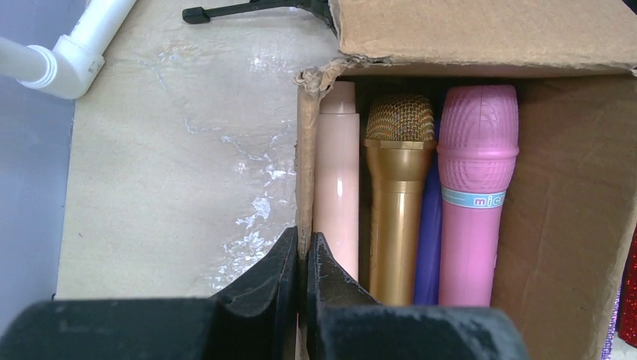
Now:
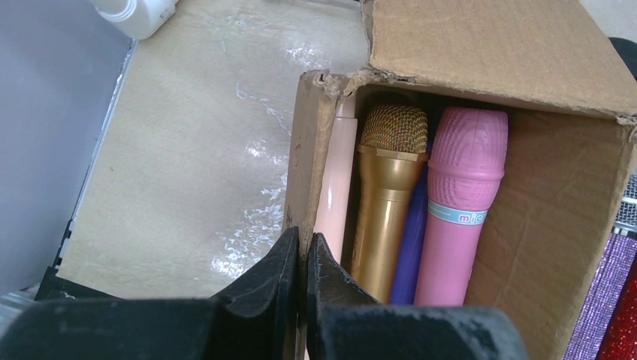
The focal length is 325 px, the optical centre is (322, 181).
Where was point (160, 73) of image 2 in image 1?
[106, 126]
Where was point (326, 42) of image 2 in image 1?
[265, 55]
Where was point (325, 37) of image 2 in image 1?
[263, 50]
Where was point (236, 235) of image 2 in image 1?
[221, 272]
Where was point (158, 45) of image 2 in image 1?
[97, 99]
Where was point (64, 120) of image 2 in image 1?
[19, 197]
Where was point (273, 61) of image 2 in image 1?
[217, 87]
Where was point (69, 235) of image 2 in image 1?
hidden
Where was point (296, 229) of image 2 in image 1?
on the gripper
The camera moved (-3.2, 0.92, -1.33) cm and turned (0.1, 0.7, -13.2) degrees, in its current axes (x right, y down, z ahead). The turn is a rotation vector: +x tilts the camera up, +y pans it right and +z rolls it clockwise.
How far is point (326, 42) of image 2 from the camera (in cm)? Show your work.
Same point in image 1: (265, 55)
Lens distortion: small
Corrected for the turn = (265, 55) rotated by (-0.1, -0.7, 13.2) degrees = (291, 45)
Parallax in x = 291 - 326 = -35 px
Pixels from centre = 291 - 322 = -31 px
Depth = (focal length * move right - pixels from centre * move ahead) / parallax = (325 * (-3.2) - (-31) * (-1.33)) / (-35) = (-1040 - 41.23) / (-35) = -1081.23 / (-35) = 30.9 cm
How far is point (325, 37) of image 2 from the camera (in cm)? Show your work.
Same point in image 1: (263, 50)
Lens distortion: small
Corrected for the turn = (263, 50) rotated by (-0.1, -0.7, 13.2) degrees = (290, 40)
Parallax in x = 290 - 325 = -35 px
Pixels from centre = 290 - 322 = -32 px
Depth = (focal length * move right - pixels from centre * move ahead) / parallax = (325 * (-3.2) - (-32) * (-1.33)) / (-35) = (-1040 - 42.56) / (-35) = -1082.56 / (-35) = 30.9 cm
